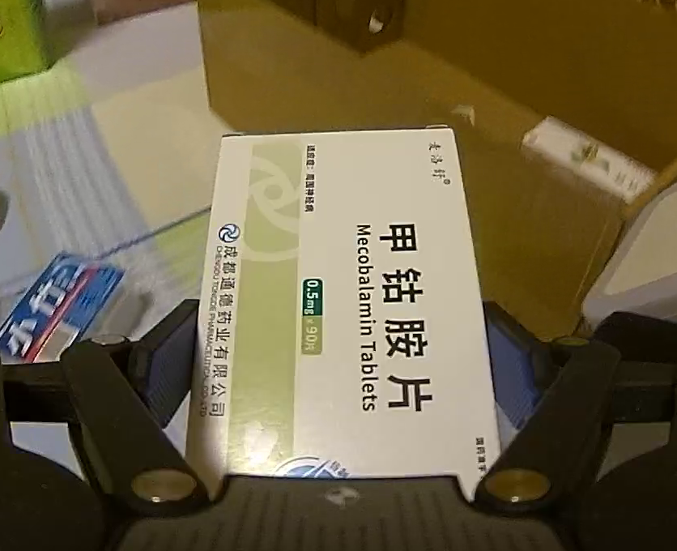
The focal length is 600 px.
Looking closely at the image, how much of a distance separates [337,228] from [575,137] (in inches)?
12.31

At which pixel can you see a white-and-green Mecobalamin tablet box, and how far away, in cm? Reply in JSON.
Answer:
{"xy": [344, 289], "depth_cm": 14.6}

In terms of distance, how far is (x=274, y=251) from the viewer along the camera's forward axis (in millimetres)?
152

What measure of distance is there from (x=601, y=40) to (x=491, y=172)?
221 mm

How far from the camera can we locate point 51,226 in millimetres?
376

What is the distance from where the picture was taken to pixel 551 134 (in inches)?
15.96

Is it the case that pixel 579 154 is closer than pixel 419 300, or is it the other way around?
pixel 419 300

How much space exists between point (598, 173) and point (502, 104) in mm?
134

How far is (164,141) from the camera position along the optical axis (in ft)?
1.441

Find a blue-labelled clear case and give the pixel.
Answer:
(61, 307)

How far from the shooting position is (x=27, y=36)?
47.2cm

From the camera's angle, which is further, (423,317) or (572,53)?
(572,53)

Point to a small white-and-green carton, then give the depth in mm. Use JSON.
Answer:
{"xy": [587, 155], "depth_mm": 389}

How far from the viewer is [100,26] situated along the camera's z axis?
56.7 centimetres

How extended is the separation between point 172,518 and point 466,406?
0.268 feet

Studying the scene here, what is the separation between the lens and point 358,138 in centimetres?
17.0

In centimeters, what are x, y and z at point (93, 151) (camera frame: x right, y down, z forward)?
(-18.7, -8.9, 42.9)

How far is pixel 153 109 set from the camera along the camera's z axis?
0.467 meters

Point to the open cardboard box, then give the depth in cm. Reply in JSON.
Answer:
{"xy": [515, 72], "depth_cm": 46.3}

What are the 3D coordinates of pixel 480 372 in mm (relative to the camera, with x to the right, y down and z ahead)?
(32, 23, 134)

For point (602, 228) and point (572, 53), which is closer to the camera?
point (602, 228)
